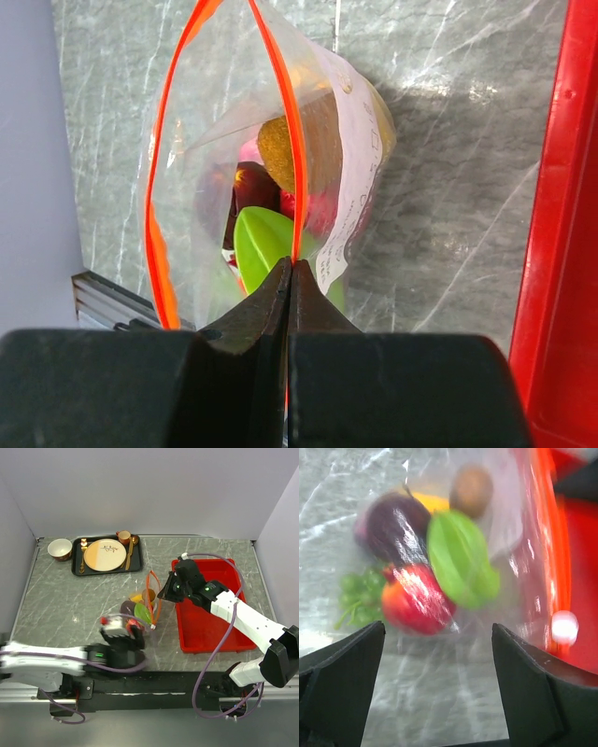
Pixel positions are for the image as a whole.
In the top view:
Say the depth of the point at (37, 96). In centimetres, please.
58.2 centimetres.
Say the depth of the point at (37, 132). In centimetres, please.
59.1 centimetres.
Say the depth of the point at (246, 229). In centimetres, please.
23.0 centimetres.
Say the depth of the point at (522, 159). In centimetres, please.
24.9 centimetres.
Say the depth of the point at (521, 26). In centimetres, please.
23.4 centimetres.
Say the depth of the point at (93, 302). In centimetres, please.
66.1 centimetres.
